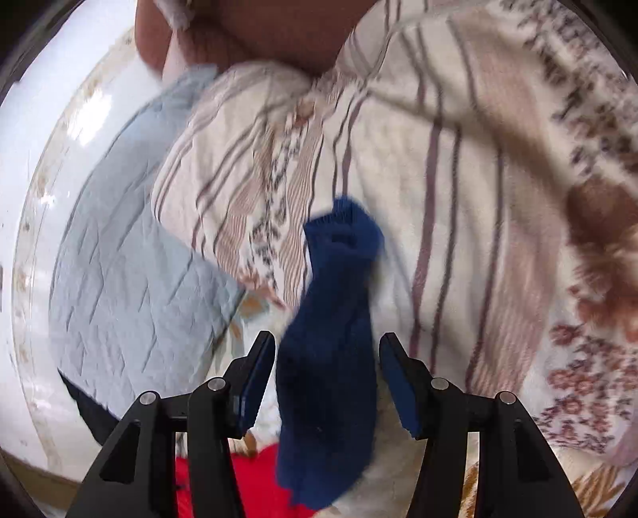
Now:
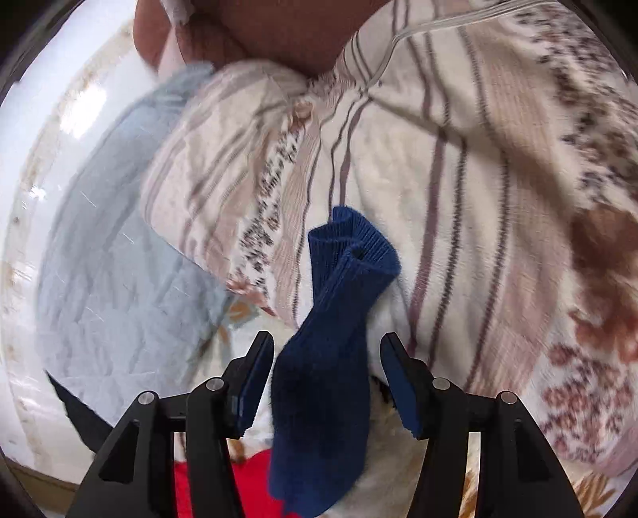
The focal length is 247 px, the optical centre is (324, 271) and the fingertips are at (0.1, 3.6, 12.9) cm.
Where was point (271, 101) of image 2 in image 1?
[275, 100]
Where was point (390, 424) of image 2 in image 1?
[395, 418]
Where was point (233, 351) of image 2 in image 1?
[244, 346]
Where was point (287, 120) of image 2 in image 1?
[291, 117]
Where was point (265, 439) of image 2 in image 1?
[276, 432]
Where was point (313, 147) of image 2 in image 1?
[315, 142]
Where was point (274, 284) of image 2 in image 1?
[282, 277]
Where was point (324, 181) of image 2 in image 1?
[327, 175]
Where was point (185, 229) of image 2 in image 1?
[195, 227]
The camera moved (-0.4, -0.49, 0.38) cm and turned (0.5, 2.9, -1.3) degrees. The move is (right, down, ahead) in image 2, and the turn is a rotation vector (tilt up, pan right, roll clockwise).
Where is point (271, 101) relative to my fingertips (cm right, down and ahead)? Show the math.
Same point in image 1: (275, 100)
Lens distortion: too large to triangulate
Depth by eye ≈ 22.0 cm
Right of the camera ≈ -5.8 cm
Down from the camera ≈ -18.7 cm
From the fingertips = (right, down, depth) - fingertips = (-5.8, -18.7, 22.0) - (0.1, 3.6, 12.9) = (-5.9, -22.3, 9.1) cm
Between the fingers? no
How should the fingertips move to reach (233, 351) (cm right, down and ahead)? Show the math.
Same point in image 1: (244, 346)
Lens distortion: small
Corrected for the turn = (244, 346) rotated by (-0.5, -2.9, 1.3) degrees = (228, 348)
Disparity in x = 228 - 233 = -5 px, too small to triangulate
Depth by eye ≈ 27.9 cm
Right of the camera ≈ -11.3 cm
Down from the camera ≈ 9.9 cm
From the fingertips = (right, down, depth) - fingertips = (-11.3, 9.9, 27.9) - (0.1, 3.6, 12.9) = (-11.4, 6.3, 15.0) cm
Between the fingers? no
